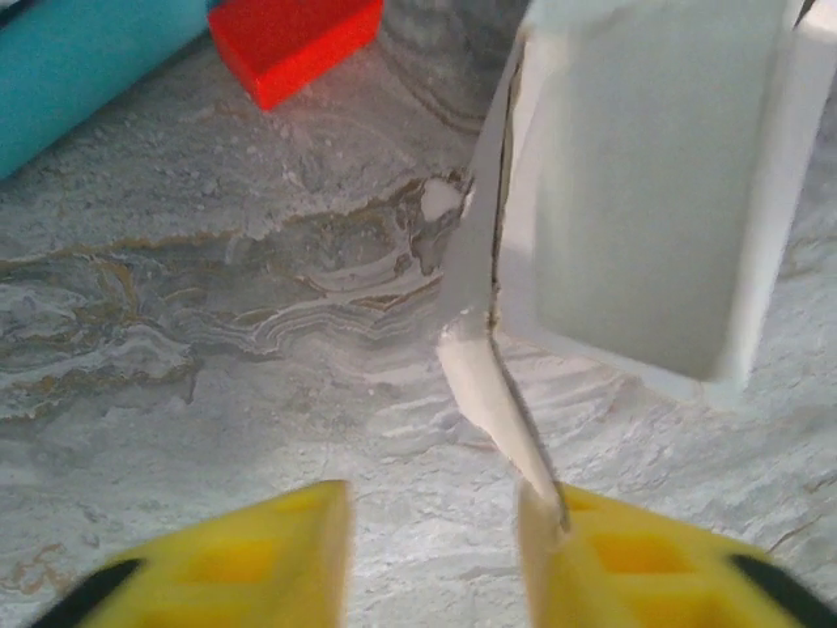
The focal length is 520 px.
### After rotating the image 360 degrees, does the teal tube at (71,52) appear to the left of the red block at (277,45)?
A. no
B. yes
B

### Is the gripper's right side, from the camera's view, the side facing the teal tube at (71,52)?
A. yes
B. no
B

### Does dragging the creased white paper box at (663,117) rightward take it away from the middle of the image?
A. no
B. yes
B

